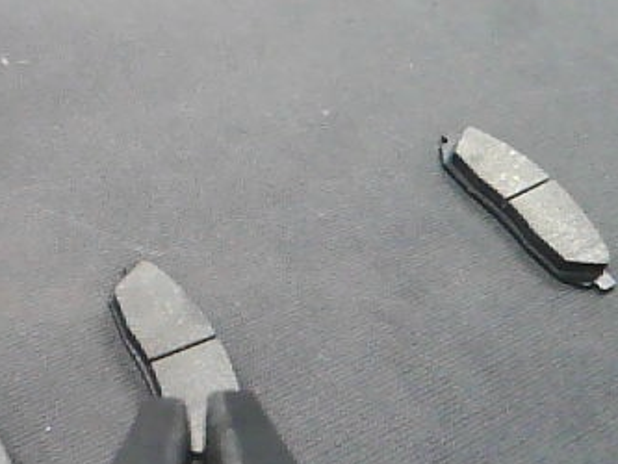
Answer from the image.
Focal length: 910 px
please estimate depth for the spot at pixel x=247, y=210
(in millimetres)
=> 454 millimetres
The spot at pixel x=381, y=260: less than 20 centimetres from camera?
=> No
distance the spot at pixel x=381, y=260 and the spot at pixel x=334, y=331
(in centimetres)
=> 5.0 centimetres
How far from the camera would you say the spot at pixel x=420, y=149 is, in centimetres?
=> 50.5 centimetres
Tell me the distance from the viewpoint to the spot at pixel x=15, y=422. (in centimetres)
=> 35.9 centimetres
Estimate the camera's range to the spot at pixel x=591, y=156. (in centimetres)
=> 52.8 centimetres
